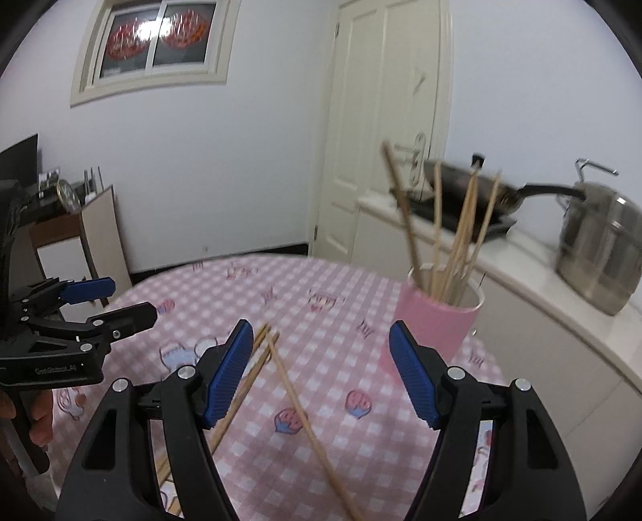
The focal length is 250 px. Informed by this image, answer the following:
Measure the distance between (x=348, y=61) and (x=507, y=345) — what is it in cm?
162.2

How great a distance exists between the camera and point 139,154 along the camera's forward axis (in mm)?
1067

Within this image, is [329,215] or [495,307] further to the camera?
[329,215]

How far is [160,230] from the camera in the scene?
1.340 m

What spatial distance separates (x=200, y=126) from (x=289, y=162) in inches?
25.29

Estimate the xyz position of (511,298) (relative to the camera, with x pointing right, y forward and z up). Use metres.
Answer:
(0.335, 0.336, -0.065)

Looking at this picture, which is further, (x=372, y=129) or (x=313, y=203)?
(x=313, y=203)

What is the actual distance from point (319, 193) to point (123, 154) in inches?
53.05

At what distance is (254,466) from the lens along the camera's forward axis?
14.1 centimetres

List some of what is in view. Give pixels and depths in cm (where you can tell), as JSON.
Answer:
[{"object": "loose chopsticks", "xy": [303, 417], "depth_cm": 18.7}, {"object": "low cabinet", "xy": [80, 241]}, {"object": "pink holder", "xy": [435, 327], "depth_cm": 18.9}]

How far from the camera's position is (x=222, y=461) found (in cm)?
13.9

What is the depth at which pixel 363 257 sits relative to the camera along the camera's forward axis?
670 mm

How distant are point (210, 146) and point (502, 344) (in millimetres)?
1604

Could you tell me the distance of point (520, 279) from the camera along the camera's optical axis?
0.330m

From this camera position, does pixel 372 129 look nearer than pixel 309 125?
Yes

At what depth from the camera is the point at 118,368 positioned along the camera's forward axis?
7.38 inches

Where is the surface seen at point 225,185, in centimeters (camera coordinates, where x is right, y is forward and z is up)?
(-59.3, 144.2, 47.9)

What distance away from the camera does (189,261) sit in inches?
60.50
